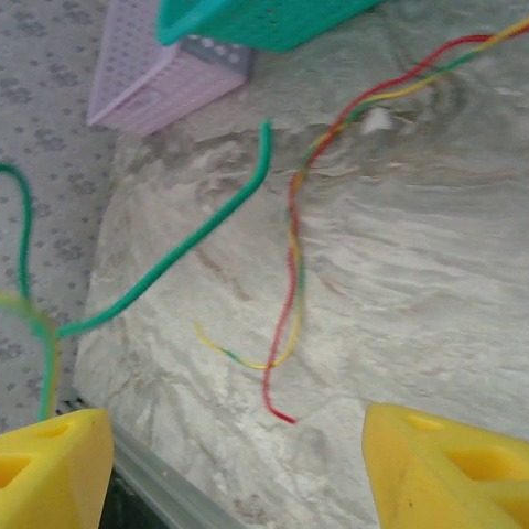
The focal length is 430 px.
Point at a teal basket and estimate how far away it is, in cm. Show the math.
Pixel: (265, 24)
Opposite edges: (158, 25), (334, 25)
Apparent span = 334 - 158 = 176 px
Physical span ~ 13.7 cm
Distance = focal length * physical span / apparent span = 430 * 13.7 / 176 = 33.5 cm
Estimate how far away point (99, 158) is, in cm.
76.2
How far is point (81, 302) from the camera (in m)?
0.743
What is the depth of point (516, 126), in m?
0.211
